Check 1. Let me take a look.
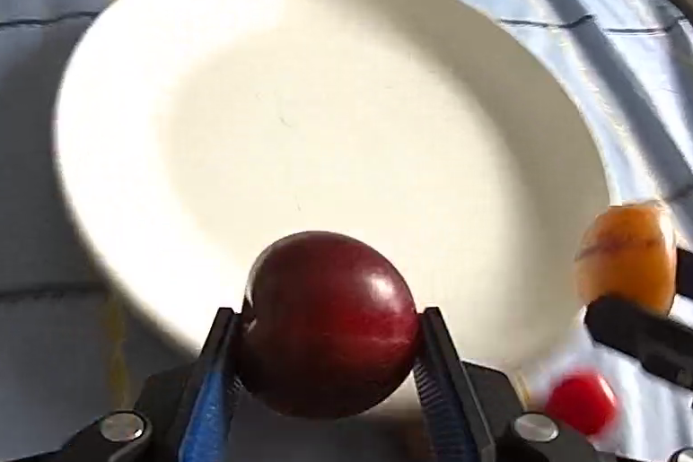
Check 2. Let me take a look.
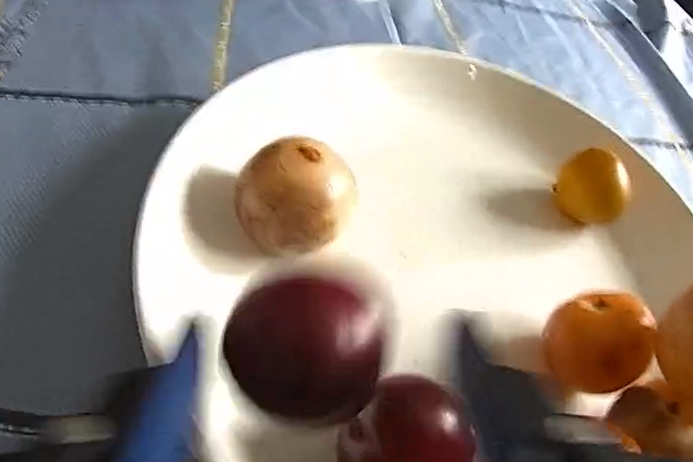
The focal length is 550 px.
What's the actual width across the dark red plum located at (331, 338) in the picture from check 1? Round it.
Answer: 4 centimetres
